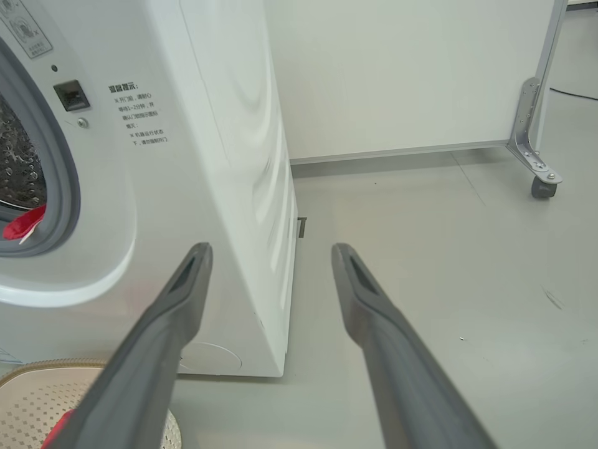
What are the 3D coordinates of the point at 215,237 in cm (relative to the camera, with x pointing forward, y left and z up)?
(27.2, 7.8, -1.1)

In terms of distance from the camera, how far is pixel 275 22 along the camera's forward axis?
68.0 centimetres

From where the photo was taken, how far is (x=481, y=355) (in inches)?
18.64

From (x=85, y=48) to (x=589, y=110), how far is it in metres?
1.395

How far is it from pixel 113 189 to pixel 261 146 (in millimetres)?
225

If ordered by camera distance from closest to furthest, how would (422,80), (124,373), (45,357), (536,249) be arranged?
(124,373), (45,357), (536,249), (422,80)

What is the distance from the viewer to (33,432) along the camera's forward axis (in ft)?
1.234

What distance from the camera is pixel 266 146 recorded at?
466mm

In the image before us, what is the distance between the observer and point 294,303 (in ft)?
1.939

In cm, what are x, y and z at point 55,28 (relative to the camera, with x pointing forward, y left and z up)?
(18.0, 15.6, 12.7)

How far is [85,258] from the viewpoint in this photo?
319mm

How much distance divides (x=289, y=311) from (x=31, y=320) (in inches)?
15.75

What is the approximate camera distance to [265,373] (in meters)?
0.440

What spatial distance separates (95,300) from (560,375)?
626 millimetres

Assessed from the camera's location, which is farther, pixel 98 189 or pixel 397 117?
pixel 397 117

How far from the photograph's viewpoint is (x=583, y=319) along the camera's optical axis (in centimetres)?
50.3

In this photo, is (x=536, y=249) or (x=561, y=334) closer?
(x=561, y=334)

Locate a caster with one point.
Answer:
[539, 181]
